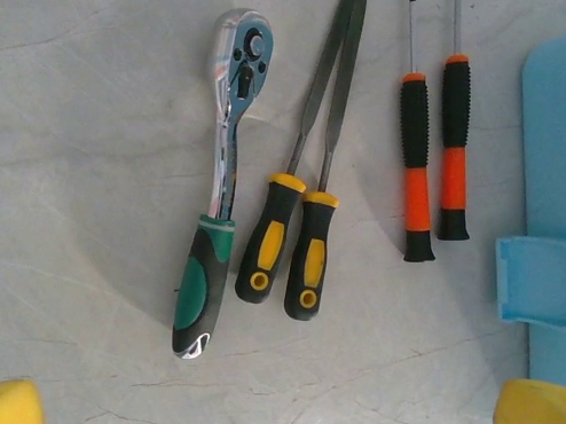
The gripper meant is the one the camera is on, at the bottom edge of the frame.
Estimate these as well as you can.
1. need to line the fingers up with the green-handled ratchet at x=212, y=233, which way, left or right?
Left
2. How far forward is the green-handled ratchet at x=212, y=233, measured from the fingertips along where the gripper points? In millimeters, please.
About 105 millimeters
